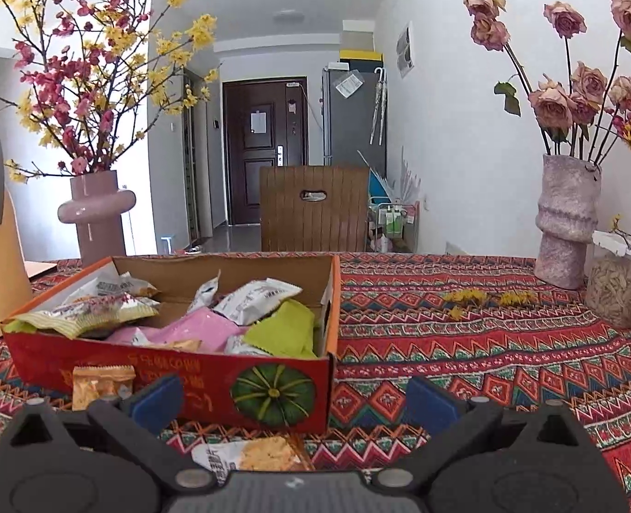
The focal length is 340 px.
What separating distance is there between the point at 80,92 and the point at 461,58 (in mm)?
1400

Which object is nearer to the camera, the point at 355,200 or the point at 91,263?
the point at 91,263

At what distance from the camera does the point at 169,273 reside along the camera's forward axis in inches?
17.15

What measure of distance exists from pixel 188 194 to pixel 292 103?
6.658ft

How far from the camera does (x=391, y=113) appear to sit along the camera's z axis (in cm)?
270.2

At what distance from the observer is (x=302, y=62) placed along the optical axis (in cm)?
409.0

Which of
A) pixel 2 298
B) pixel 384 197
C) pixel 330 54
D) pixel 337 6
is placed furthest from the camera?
pixel 330 54

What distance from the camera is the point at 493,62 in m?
0.943

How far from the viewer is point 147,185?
2.575 meters

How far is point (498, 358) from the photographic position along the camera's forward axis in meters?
0.310

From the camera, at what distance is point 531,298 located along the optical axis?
1.462ft

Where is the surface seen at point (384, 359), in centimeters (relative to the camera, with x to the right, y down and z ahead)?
(6.9, 9.9, 32.1)

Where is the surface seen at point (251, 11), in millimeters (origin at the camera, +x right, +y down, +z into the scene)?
(-652, -2800, 3101)

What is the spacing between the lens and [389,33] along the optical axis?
95.82 inches

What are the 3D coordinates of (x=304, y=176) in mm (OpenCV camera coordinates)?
(-36, -288, 1213)

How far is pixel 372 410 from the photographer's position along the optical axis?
0.817ft

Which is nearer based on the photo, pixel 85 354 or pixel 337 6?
pixel 85 354

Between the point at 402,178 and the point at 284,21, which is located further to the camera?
the point at 284,21

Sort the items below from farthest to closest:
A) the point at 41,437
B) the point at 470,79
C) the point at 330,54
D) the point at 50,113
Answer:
the point at 330,54 > the point at 470,79 > the point at 50,113 > the point at 41,437

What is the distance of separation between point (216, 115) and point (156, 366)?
177.72 inches

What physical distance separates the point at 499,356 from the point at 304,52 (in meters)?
4.706

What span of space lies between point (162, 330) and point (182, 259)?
0.483 feet

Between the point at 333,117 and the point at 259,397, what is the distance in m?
3.006
